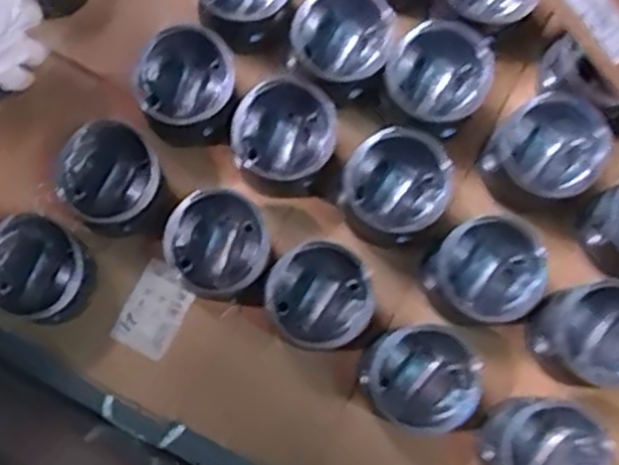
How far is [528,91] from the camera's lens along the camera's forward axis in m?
0.761

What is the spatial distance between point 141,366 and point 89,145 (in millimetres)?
196

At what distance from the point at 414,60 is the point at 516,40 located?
0.512ft

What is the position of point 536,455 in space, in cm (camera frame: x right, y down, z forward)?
(18.3, 18.2, 66.8)

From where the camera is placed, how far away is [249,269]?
2.122 ft

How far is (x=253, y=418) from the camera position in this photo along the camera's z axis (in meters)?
0.680

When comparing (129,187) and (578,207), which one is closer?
(129,187)

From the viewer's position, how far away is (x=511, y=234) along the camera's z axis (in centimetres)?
67.1

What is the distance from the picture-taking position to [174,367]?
2.246 ft

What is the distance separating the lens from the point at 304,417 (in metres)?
0.683

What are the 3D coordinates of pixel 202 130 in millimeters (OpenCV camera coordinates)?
(-93, -89, 687)

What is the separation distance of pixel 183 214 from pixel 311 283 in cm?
11.9

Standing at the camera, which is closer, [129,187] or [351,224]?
[129,187]

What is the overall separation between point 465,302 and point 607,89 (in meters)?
0.205

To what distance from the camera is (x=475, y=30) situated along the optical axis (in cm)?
68.0

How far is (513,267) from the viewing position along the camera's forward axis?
0.672 metres

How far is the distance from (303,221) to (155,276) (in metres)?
0.143

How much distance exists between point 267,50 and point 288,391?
0.303 metres

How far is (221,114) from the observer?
2.259 feet

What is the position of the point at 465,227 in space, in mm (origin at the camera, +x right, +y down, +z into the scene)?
(125, -3, 661)
